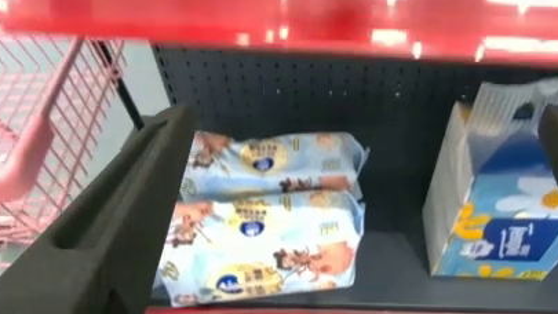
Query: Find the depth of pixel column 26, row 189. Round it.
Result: It's roughly 0.42 metres from the lens.
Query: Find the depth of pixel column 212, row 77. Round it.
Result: It's roughly 0.67 metres from the lens.
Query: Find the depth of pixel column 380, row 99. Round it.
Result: It's roughly 0.66 metres from the lens.
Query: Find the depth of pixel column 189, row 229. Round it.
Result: It's roughly 0.48 metres from the lens.
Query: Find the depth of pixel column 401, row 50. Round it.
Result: It's roughly 0.20 metres from the lens.
